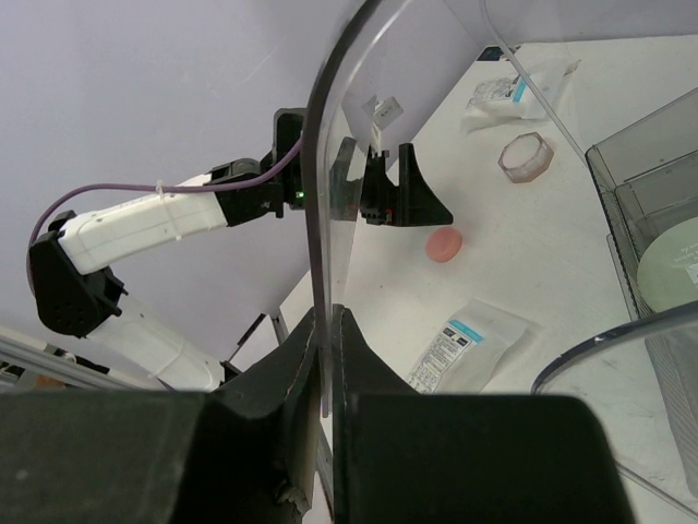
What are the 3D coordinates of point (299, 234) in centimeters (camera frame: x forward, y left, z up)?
(92.9, 10.8, 7.5)

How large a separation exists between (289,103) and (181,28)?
21.3 centimetres

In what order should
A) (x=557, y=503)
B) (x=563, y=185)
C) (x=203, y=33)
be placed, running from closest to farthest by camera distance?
1. (x=557, y=503)
2. (x=563, y=185)
3. (x=203, y=33)

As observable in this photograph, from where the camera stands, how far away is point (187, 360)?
59.4cm

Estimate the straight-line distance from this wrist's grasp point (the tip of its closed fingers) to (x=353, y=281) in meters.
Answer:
0.631

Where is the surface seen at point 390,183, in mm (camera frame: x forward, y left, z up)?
(530, -52, 105)

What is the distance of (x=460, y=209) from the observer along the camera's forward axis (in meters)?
0.659

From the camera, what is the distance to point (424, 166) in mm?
800

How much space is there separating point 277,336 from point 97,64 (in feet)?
1.888

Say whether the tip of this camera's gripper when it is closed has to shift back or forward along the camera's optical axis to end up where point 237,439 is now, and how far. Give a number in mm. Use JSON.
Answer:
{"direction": "back", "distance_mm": 112}

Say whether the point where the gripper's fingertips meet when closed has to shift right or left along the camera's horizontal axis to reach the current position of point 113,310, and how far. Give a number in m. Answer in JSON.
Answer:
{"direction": "left", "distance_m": 0.276}

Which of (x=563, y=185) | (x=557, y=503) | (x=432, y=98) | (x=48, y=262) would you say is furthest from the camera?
(x=432, y=98)

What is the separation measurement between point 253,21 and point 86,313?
21.83 inches

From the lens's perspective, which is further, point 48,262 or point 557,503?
point 48,262

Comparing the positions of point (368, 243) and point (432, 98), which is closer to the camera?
point (368, 243)

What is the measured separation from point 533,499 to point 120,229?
0.518m

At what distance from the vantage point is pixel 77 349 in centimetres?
84.9

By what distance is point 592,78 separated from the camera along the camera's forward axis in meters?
0.588

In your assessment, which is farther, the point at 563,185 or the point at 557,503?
the point at 563,185

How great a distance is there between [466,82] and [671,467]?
0.738 meters

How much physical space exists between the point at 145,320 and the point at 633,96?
2.223 feet

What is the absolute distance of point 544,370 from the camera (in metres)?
0.417

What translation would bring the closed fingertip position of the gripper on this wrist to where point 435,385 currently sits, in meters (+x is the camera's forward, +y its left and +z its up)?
(0.315, -0.100, -0.111)

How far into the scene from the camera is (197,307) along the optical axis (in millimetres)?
921

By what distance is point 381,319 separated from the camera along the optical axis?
26.21 inches

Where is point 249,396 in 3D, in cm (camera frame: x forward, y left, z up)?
(7.3, 1.7, -2.2)

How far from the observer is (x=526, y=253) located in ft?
1.714
